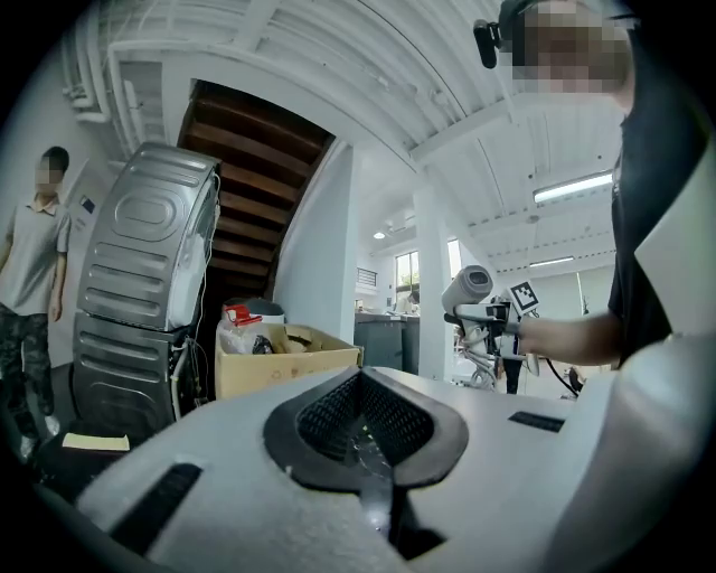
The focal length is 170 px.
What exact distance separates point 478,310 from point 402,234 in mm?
4226

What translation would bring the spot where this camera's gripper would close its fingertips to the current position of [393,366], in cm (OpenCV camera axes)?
(27.9, 62.0, 115.1)

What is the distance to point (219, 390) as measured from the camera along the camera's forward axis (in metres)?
0.37

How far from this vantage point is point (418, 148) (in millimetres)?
1331

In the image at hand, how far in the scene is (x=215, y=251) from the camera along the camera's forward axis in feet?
5.26

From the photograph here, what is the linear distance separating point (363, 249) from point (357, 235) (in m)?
3.88

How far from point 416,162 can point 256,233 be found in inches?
71.30

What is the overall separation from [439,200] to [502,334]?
5.735 ft

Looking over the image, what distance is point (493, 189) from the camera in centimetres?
169.0

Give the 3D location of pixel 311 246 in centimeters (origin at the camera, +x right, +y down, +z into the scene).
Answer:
(-41.0, -32.3, 145.9)

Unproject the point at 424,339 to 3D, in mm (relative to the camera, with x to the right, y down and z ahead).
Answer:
(584, 496, 1375)

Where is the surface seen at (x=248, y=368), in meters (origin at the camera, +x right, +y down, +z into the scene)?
(-0.324, 0.257, 0.422)

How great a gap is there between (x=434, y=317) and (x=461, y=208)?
1.92 metres

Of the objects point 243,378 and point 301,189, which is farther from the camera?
point 301,189

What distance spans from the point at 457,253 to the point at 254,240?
6342mm

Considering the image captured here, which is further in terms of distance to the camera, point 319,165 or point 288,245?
point 288,245

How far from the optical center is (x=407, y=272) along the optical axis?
4.63 metres

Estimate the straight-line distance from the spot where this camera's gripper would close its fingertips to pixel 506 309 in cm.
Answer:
32.3

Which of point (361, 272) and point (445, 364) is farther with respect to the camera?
point (361, 272)

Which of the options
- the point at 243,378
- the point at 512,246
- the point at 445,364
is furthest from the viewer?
the point at 512,246

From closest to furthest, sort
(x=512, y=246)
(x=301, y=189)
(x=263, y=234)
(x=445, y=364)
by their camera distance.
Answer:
1. (x=445, y=364)
2. (x=301, y=189)
3. (x=263, y=234)
4. (x=512, y=246)

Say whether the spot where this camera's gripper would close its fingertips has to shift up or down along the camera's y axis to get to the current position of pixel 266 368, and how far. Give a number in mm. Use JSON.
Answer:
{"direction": "down", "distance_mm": 213}

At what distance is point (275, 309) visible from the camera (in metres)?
1.38

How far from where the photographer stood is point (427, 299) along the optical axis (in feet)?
4.66

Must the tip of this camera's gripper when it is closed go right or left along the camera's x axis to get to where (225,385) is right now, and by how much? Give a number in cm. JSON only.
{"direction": "left", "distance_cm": 39.4}

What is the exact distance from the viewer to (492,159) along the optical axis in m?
1.28

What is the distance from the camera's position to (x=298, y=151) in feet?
4.10
